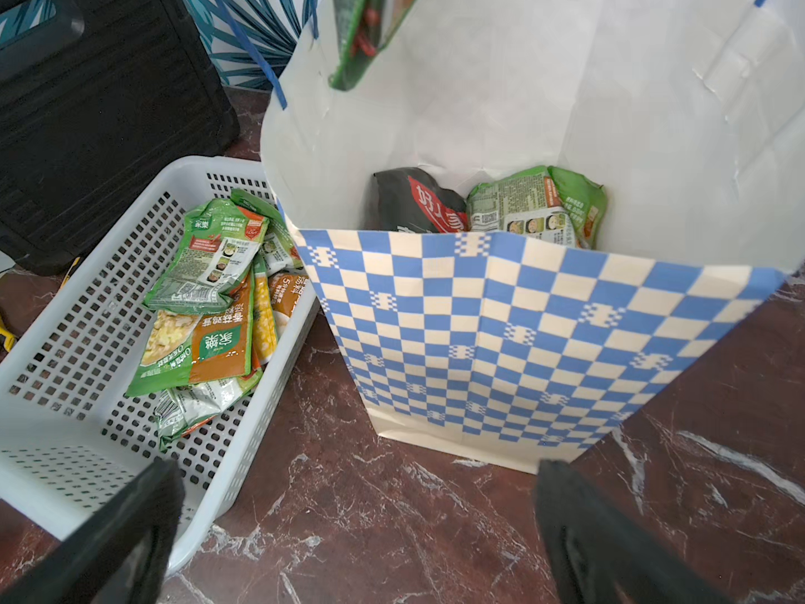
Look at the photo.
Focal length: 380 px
Q: Of the checkered bag at column 524, row 329 and the dark-green pouch, which is farther away from the fingertips on the gripper?
A: the dark-green pouch
Q: Is the straight-line separation between the small green packet and the gripper's fingertips more than 20 inches?
A: no
Q: quick one: does the white perforated basket at column 4, row 446 move right or left to get to the dark-green pouch?
A: right
Q: Relative to the photo, should the white perforated basket at column 4, row 446 be pushed down or up so it arrives at the checkered bag at column 524, row 329?
A: up
